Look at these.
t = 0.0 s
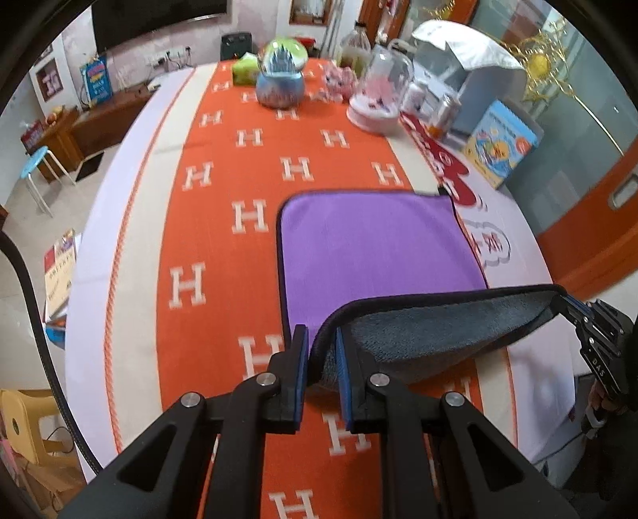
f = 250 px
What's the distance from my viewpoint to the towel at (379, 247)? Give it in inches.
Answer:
approx. 11.9 inches
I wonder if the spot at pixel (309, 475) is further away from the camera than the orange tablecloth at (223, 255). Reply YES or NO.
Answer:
NO
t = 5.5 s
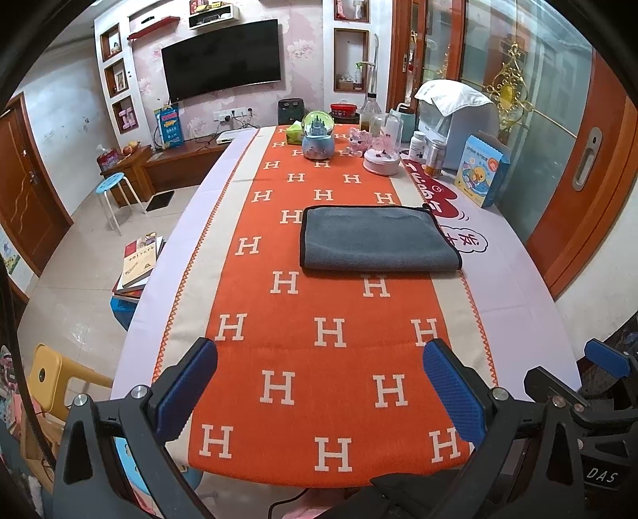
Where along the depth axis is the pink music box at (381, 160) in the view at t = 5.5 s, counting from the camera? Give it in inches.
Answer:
approx. 24.2 inches
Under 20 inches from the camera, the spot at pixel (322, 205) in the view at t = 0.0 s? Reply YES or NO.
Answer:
YES
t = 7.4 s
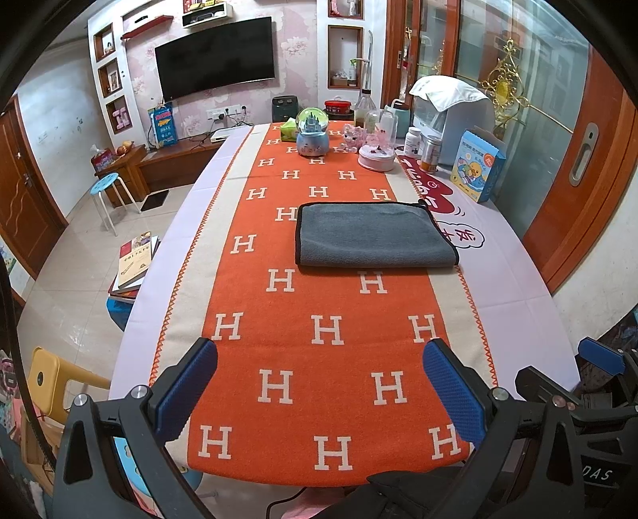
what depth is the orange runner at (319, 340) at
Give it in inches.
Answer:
approx. 13.3 inches
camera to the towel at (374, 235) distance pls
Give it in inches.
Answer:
approx. 17.8 inches
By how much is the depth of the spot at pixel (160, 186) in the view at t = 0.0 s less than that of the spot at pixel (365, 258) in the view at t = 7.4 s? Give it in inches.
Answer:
3.8 inches
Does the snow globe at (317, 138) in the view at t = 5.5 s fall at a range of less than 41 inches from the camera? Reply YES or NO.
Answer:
YES
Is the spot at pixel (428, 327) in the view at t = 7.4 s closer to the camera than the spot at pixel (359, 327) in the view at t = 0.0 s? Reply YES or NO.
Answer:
NO
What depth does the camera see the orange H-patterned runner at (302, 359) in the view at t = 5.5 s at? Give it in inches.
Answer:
approx. 12.7 inches
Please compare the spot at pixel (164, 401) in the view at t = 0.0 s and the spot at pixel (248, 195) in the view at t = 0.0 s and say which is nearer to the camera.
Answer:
the spot at pixel (164, 401) in the view at t = 0.0 s
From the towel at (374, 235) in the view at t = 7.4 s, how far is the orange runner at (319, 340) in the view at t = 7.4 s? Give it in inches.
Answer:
approx. 8.9 inches
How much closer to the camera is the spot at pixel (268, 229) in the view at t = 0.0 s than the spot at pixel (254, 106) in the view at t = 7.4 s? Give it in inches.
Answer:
61.5 inches
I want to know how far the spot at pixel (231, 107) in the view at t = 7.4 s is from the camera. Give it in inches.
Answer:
approx. 72.0 inches
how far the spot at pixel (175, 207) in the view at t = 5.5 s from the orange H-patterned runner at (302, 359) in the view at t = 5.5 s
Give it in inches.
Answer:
approx. 81.8 inches
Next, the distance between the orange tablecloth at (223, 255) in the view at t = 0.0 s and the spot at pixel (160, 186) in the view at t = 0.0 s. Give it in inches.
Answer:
approx. 6.7 inches
